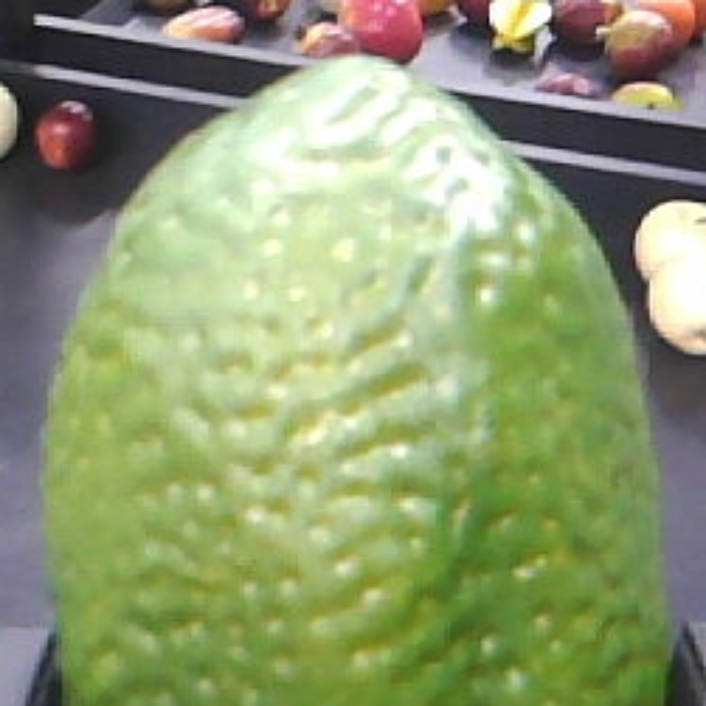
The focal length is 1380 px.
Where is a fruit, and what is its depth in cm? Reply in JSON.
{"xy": [353, 521], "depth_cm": 10.4}
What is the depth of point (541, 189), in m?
0.133
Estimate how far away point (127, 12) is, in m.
1.696
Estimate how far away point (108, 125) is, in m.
1.361
